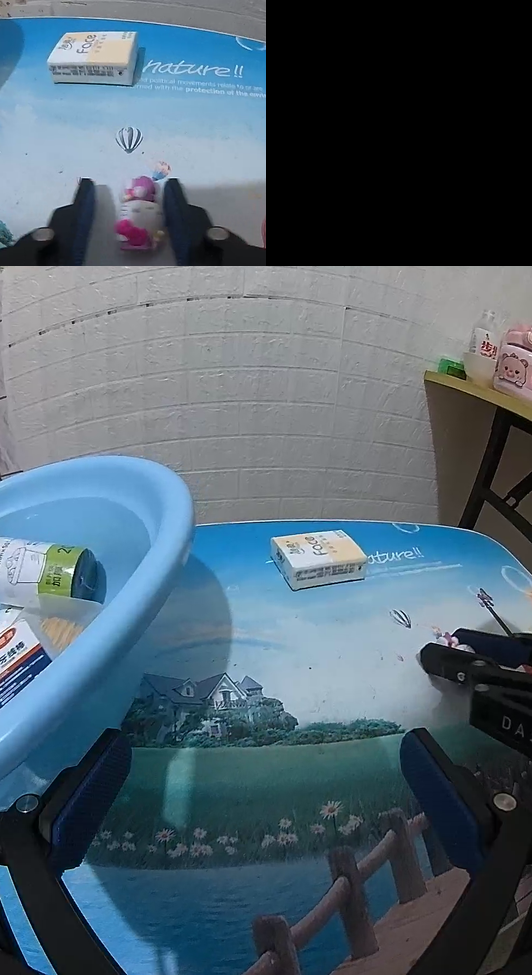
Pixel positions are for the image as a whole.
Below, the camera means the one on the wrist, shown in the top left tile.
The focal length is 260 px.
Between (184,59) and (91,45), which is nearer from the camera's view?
(91,45)

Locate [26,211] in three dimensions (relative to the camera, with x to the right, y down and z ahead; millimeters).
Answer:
(-58, 44, 128)

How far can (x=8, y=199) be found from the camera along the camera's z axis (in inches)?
5.19

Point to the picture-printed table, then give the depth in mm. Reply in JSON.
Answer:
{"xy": [43, 133], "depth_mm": 162}

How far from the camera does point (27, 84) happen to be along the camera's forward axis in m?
0.19

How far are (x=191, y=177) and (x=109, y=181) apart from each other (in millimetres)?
45

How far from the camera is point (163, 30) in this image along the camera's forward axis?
237mm

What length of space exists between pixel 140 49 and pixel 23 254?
190 mm

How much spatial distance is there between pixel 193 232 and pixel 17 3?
0.94 meters

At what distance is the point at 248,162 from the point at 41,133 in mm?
132

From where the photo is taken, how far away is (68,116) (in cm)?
17.0

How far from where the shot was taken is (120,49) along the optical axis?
178 mm

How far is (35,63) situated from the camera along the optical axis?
0.21 m

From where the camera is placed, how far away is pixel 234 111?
6.62 inches

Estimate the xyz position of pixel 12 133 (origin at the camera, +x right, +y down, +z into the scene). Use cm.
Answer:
(-8.2, 0.1, 16.2)

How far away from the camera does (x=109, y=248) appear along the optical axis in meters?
0.12

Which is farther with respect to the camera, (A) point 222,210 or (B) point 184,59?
(B) point 184,59
